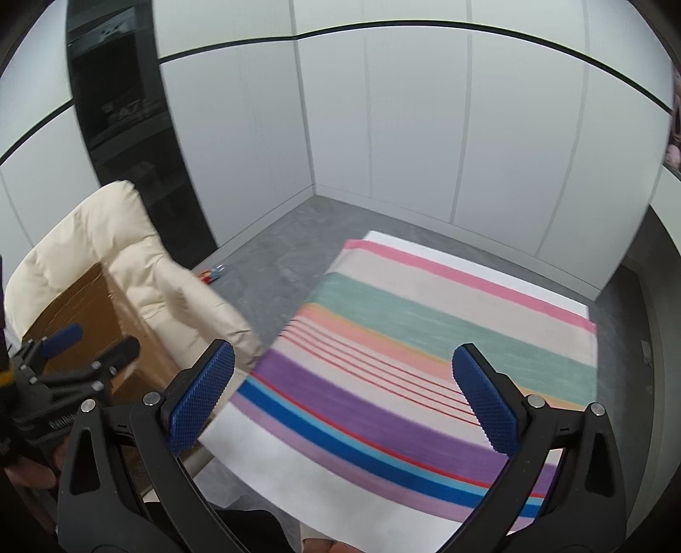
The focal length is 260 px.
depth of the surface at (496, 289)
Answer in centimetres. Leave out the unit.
44.3
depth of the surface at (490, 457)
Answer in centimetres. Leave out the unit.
23.8
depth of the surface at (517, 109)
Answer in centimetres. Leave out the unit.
69.0
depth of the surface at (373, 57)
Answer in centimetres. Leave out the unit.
88.4
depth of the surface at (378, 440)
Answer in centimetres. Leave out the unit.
28.4
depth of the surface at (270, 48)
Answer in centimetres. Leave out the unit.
91.7
